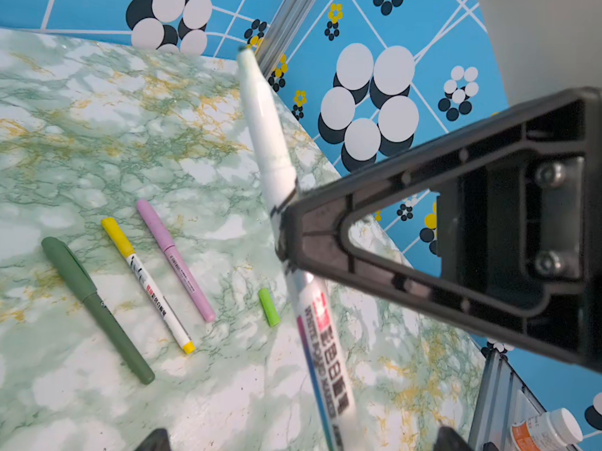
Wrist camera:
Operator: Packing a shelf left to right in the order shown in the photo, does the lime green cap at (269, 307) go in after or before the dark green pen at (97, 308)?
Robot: After.
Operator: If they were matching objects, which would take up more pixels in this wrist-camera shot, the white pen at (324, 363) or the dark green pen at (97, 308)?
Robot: The white pen.
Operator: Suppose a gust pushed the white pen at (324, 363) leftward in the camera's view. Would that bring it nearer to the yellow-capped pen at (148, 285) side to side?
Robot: Yes.
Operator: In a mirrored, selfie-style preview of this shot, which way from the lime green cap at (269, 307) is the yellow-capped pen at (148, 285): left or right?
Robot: Right.
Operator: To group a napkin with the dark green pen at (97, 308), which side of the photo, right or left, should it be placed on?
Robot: Left.
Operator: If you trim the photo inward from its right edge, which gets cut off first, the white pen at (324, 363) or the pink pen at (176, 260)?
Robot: The white pen.
